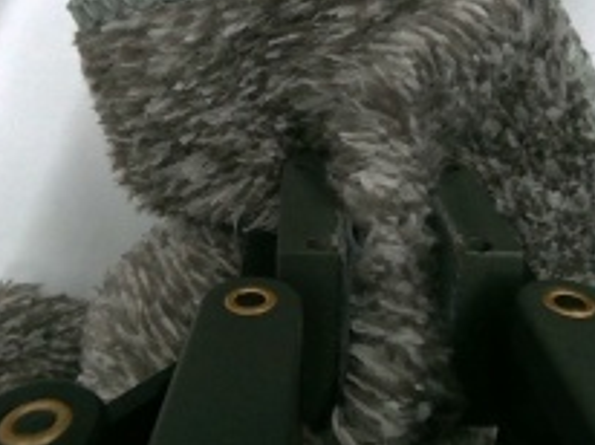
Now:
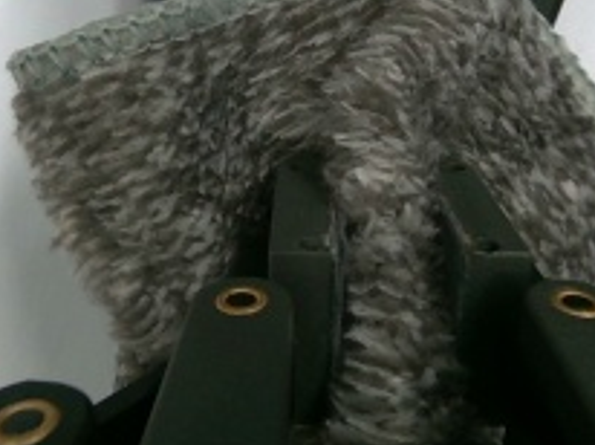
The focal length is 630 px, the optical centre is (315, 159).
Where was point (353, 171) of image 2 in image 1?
moved
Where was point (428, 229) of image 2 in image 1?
moved
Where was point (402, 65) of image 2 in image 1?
moved
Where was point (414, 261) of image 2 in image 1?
moved
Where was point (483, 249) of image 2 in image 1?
on the gripper
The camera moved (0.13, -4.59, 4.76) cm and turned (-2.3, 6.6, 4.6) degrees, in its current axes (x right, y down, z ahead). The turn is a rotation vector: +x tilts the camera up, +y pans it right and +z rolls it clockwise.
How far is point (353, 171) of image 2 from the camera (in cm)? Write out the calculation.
In image 1: it moved, so can't triangulate
Depth by eye ~ 8.5 cm
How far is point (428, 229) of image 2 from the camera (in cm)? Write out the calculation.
In image 1: it moved, so can't triangulate
Depth by eye ~ 8.4 cm
